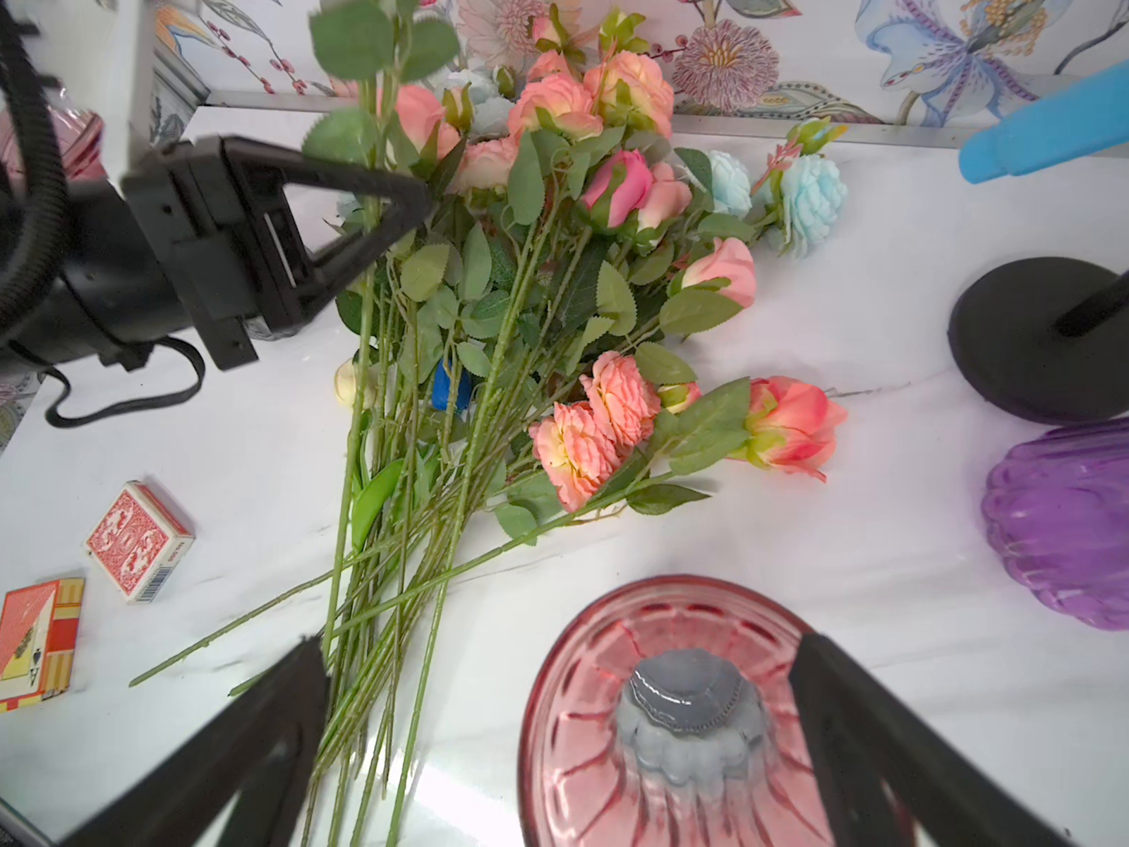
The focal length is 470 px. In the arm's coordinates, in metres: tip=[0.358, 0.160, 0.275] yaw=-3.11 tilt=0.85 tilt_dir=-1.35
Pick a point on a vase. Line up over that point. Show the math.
Vase: pixel (1115, 507)
Spot straight below the gripper: (597, 652)
Error right in the picture ≈ 0.234 m
Error up in the picture ≈ 0.054 m
Picture right, in the arm's axes = (cos(yaw), sin(yaw)) = (cos(-3.11), sin(-3.11)) = (-1.000, -0.032)
Picture up, in the arm's axes = (-sin(yaw), cos(yaw)) = (0.032, -1.000)
Move = error right × picture right + error up × picture up = 0.234 × (-1.000, -0.032) + 0.054 × (0.032, -1.000) = (-0.232, -0.061) m
Target = tip + move = (0.358, 0.160) + (-0.232, -0.061) = (0.126, 0.099) m
Distance to move = √((-0.232)² + (-0.061)²) = 0.240 m
Lined up already (within 0.02 m)? 0.240 ≥ 0.02, so no
